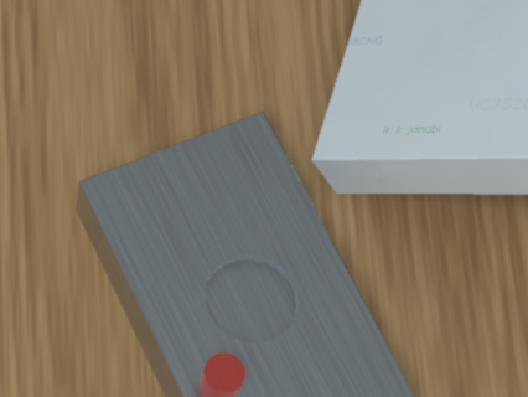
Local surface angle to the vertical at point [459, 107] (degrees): 54
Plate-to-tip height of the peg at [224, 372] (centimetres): 1.2
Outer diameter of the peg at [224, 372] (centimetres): 1.2
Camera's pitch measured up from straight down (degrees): 26
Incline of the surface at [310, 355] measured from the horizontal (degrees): 0
